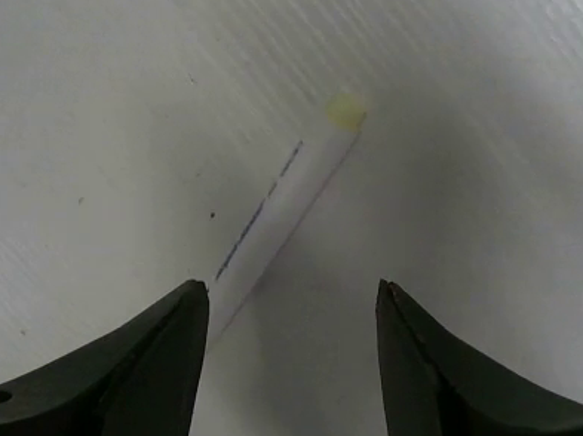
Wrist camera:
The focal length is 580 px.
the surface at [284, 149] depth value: 17.6 centimetres
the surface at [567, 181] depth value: 15.4 centimetres
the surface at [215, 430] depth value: 22.2 centimetres
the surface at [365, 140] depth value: 16.7 centimetres
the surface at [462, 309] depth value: 17.5 centimetres
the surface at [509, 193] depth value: 16.0 centimetres
